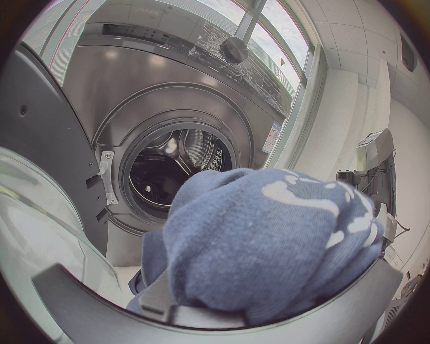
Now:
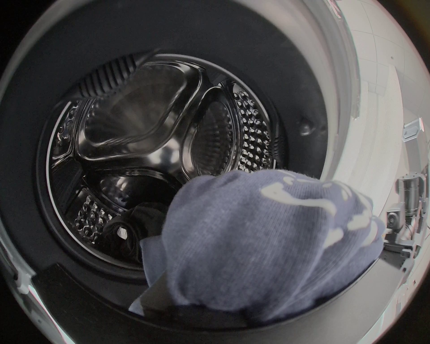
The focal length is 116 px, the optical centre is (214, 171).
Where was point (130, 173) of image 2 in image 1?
[146, 158]
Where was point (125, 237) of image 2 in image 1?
[149, 190]
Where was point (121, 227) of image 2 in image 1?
[148, 185]
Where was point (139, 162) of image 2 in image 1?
[152, 152]
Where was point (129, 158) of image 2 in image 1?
[147, 149]
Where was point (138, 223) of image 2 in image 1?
[156, 183]
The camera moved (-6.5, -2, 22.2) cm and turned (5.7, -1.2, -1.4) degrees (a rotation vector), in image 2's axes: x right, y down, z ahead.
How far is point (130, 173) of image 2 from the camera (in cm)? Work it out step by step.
Same point in image 1: (146, 158)
Lens distortion: too large to triangulate
Depth ≈ 26.4 cm
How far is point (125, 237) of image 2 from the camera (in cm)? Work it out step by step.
Same point in image 1: (149, 190)
Lens distortion: too large to triangulate
Depth ≈ 16.4 cm
